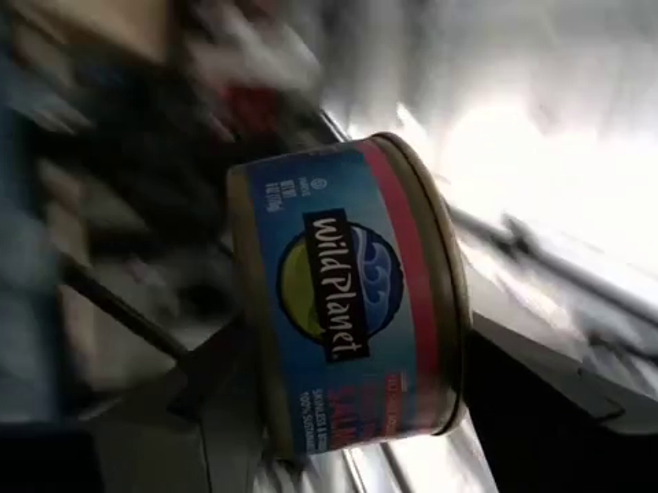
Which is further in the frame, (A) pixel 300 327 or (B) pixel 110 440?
(A) pixel 300 327

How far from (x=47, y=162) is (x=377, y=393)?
0.609m

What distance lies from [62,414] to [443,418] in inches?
26.52

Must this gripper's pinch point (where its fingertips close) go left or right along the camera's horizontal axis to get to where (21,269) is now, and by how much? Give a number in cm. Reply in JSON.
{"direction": "left", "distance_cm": 35.3}

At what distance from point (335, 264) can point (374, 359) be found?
2.0cm

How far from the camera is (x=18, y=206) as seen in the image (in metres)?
0.498

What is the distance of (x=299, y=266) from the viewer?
8.8 centimetres

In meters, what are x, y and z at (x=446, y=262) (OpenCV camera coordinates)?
(0.024, 0.003, 0.091)

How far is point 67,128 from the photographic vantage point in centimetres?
55.2

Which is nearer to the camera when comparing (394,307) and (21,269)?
(394,307)

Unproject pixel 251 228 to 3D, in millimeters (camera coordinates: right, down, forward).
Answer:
(-16, -4, 90)

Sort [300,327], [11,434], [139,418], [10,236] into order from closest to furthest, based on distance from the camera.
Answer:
[11,434], [139,418], [300,327], [10,236]

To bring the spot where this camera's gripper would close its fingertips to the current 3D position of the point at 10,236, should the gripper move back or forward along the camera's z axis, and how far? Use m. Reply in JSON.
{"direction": "forward", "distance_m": 0.363}

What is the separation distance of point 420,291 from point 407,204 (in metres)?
0.018

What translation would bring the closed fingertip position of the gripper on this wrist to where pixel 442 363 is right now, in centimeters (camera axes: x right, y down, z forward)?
(1.5, 0.4, -1.8)

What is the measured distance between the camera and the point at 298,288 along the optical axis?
0.286 feet

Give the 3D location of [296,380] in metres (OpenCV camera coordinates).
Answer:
(-0.006, 0.026, 0.087)

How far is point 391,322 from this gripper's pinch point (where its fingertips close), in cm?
2.3

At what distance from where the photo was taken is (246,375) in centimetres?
7.9

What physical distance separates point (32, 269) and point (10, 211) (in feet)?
0.228

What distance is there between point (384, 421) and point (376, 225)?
4.1 cm

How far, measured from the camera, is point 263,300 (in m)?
0.087

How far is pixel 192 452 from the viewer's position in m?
0.057

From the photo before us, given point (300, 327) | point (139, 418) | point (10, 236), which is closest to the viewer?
point (139, 418)

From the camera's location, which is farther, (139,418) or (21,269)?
(21,269)

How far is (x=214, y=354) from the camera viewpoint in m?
0.078

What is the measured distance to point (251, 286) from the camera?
3.45 inches
